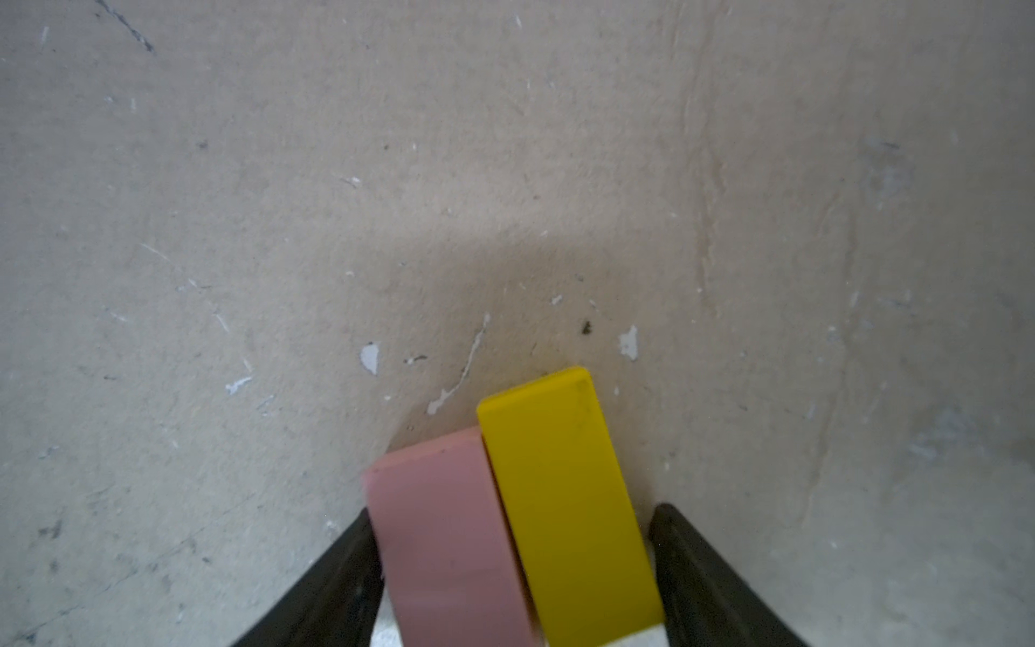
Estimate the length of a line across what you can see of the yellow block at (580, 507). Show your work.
Physical size: about 2.7 cm
Opposite edges: (511, 529), (626, 493)
Size in the image = sqrt((626 - 511)^2 + (529 - 493)^2) = 121 px
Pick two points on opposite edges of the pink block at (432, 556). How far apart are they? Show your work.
Physical size: about 2.9 cm
Opposite edges: (384, 570), (509, 535)
Size in the image = sqrt((509 - 384)^2 + (570 - 535)^2) = 130 px
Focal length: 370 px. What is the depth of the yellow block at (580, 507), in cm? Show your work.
Distance from the camera = focal length * physical size / size in the image = 370 * 2.7 / 121 = 8.3 cm
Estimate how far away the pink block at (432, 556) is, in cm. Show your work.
Distance from the camera = focal length * physical size / size in the image = 370 * 2.9 / 130 = 8.3 cm
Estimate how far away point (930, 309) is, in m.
0.101
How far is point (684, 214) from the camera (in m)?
0.103
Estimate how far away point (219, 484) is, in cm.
10.0
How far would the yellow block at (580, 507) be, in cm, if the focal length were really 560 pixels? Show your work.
Distance from the camera = focal length * physical size / size in the image = 560 * 2.7 / 121 = 12.5 cm
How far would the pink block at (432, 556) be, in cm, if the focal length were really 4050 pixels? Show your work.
Distance from the camera = focal length * physical size / size in the image = 4050 * 2.9 / 130 = 90.3 cm
